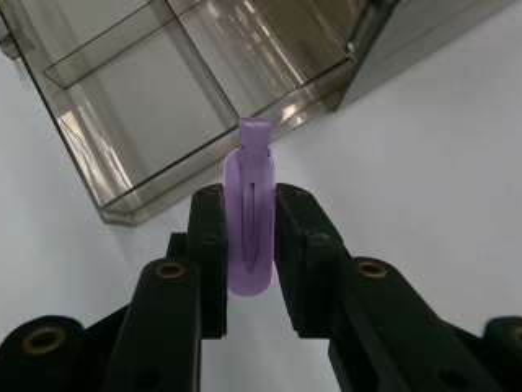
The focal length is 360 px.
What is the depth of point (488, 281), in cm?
14.1
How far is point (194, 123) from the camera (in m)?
0.16
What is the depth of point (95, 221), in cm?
16.2
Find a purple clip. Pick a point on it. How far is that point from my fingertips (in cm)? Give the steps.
Where the fingertips would meet: pixel (249, 216), depth ≈ 11.2 cm
Purple clip: pixel (248, 167), depth ≈ 8.8 cm
Ahead = object depth - fingertip depth = 8.8 - 11.2 = -2.4 cm
Right of the fingertips ≈ -0.2 cm
Down from the fingertips ≈ -1.4 cm
Total distance = sqrt(ahead^2 + right^2 + down^2) = sqrt((-2.4)^2 + (-0.2)^2 + (-1.4)^2) = 2.8 cm
